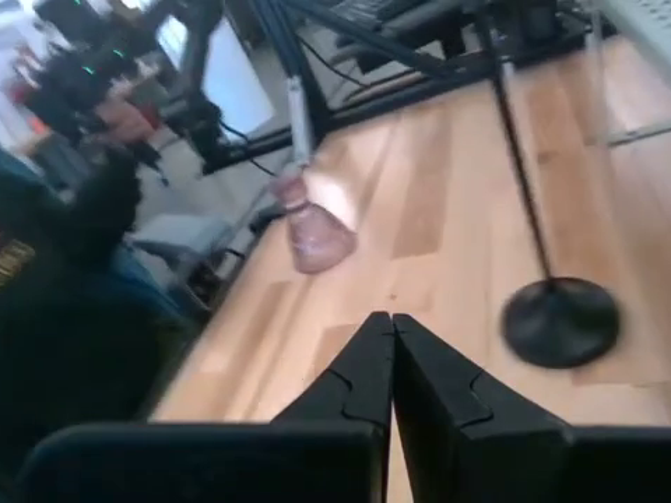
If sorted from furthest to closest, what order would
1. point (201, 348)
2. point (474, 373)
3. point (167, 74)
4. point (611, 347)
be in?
1. point (167, 74)
2. point (201, 348)
3. point (611, 347)
4. point (474, 373)

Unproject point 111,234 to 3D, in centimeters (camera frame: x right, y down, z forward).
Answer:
(-37.5, -2.9, 77.1)

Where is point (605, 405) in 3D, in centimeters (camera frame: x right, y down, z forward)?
(13.6, 7.8, 22.2)

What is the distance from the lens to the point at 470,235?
0.38 metres

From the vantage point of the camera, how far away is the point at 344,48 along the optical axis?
0.88 meters

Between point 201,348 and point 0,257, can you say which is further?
point 0,257

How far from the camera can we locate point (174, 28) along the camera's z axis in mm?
827

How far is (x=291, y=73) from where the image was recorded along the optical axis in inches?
29.38

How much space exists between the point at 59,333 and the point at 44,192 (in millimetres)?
226

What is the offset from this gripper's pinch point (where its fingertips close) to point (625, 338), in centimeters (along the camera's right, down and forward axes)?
(14.8, 3.0, 13.8)

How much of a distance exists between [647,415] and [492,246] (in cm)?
17.0

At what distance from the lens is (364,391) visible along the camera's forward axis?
0.219 ft

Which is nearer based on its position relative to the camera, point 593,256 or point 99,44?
point 593,256

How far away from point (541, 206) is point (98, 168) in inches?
26.75

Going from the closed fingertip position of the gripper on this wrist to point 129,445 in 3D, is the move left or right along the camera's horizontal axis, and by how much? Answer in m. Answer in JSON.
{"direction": "left", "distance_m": 0.030}

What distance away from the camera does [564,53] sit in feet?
2.01

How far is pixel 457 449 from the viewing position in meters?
0.06

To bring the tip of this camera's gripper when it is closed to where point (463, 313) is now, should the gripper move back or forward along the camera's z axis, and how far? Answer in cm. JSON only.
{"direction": "forward", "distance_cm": 20.6}

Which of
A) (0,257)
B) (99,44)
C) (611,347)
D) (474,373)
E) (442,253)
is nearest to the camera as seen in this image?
(474,373)

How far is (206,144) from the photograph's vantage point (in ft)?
2.89

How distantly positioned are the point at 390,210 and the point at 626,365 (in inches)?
11.05

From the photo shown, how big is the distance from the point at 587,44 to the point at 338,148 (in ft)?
1.21

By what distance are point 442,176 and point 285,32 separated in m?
0.40

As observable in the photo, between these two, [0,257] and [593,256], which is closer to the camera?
[593,256]

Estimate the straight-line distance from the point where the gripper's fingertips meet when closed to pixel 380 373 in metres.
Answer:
0.04

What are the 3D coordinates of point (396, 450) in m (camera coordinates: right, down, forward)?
(0.034, 0.112, 0.254)

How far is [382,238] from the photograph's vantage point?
1.444ft
